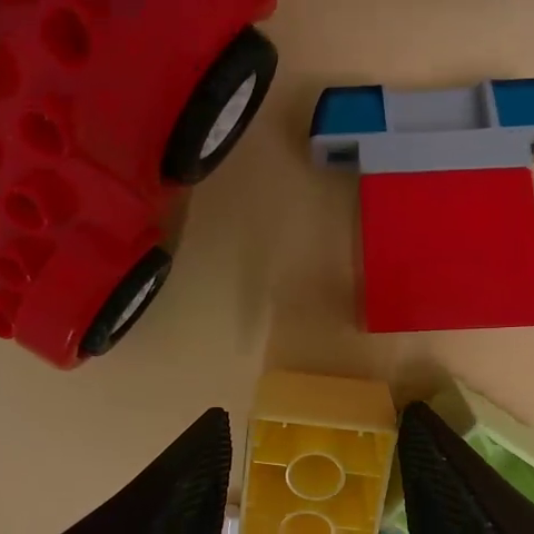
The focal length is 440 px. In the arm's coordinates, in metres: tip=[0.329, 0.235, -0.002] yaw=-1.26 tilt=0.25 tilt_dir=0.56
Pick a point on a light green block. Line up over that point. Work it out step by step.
Light green block: at (512, 451)
Spot straight below the gripper: (317, 428)
Error right in the picture ≈ 0.041 m
Error up in the picture ≈ -0.003 m
Picture right, in the arm's axes = (cos(yaw), sin(yaw)) = (cos(-1.26), sin(-1.26)) = (0.306, -0.952)
Picture up, in the arm's axes = (-sin(yaw), cos(yaw)) = (0.952, 0.306)
Move = error right × picture right + error up × picture up = 0.041 × (0.306, -0.952) + (-0.003) × (0.952, 0.306) = (0.010, -0.040) m
New position = tip + move = (0.329, 0.235) + (0.010, -0.040) = (0.339, 0.195) m
Length of the move = √(0.010² + (-0.040)²) = 0.041 m
Lined up to begin with (within 0.02 m)? 0.041 ≥ 0.02, so no
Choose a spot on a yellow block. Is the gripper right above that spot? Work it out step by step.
Yellow block: at (317, 477)
Spot straight below the gripper: (317, 428)
Error right in the picture ≈ -0.001 m
Error up in the picture ≈ -0.012 m
Picture right, in the arm's axes = (cos(yaw), sin(yaw)) = (cos(-1.26), sin(-1.26)) = (0.306, -0.952)
Picture up, in the arm's axes = (-sin(yaw), cos(yaw)) = (0.952, 0.306)
Move = error right × picture right + error up × picture up = -0.001 × (0.306, -0.952) + (-0.012) × (0.952, 0.306) = (-0.012, -0.003) m
New position = tip + move = (0.329, 0.235) + (-0.012, -0.003) = (0.317, 0.232) m
Length of the move = √((-0.012)² + (-0.003)²) = 0.012 m
Lined up (within 0.02 m)? 0.012 < 0.02, so yes
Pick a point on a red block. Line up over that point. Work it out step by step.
Red block: at (456, 250)
Spot straight below the gripper: (317, 428)
Error right in the picture ≈ 0.025 m
Error up in the picture ≈ 0.040 m
Picture right, in the arm's axes = (cos(yaw), sin(yaw)) = (cos(-1.26), sin(-1.26)) = (0.306, -0.952)
Picture up, in the arm's axes = (-sin(yaw), cos(yaw)) = (0.952, 0.306)
Move = error right × picture right + error up × picture up = 0.025 × (0.306, -0.952) + 0.040 × (0.952, 0.306) = (0.046, -0.012) m
New position = tip + move = (0.329, 0.235) + (0.046, -0.012) = (0.375, 0.223) m
Length of the move = √(0.046² + (-0.012)²) = 0.048 m
Lined up to begin with (within 0.02 m)? 0.048 ≥ 0.02, so no
